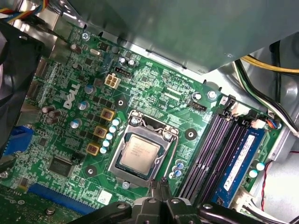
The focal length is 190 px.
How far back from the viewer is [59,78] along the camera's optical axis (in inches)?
7.05

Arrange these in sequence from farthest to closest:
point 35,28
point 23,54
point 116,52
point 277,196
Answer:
point 277,196
point 116,52
point 35,28
point 23,54

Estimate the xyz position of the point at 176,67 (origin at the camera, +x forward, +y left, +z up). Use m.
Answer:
(0.184, -0.026, 0.046)

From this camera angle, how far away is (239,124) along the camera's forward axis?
0.569 feet

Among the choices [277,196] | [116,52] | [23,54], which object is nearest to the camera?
[23,54]

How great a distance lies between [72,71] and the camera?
7.03 inches

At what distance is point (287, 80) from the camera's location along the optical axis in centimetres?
19.0

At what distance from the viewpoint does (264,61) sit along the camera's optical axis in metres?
0.187

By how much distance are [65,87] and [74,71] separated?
1.9cm

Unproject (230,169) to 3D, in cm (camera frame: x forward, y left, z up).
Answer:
(17.2, -7.5, -5.2)

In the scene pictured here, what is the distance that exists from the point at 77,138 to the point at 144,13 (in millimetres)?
131

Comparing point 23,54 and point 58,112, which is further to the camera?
point 58,112

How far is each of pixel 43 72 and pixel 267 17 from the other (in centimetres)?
18.1

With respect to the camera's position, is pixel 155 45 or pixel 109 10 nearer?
pixel 109 10

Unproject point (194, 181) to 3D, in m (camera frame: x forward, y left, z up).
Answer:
(0.182, -0.044, -0.066)

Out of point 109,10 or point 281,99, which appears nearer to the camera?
point 109,10

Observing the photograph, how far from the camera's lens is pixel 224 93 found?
0.590 feet

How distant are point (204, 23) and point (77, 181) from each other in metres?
0.179

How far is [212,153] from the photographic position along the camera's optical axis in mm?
179

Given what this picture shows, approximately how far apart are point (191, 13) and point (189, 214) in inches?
3.89

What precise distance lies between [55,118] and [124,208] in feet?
0.393

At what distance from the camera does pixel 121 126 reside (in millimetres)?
182

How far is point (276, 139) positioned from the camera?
18.4cm
